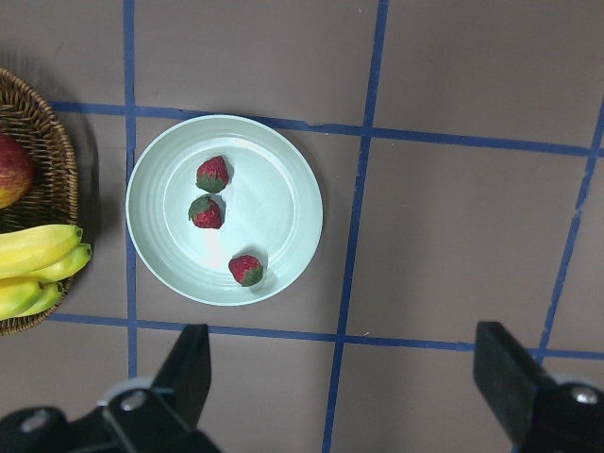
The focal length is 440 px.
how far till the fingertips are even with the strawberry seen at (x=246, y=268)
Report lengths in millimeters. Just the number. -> 284
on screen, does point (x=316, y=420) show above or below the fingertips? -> below
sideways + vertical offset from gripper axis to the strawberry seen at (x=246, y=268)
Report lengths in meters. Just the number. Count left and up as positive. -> [0.082, -0.066]
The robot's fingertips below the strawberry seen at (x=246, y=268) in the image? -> yes
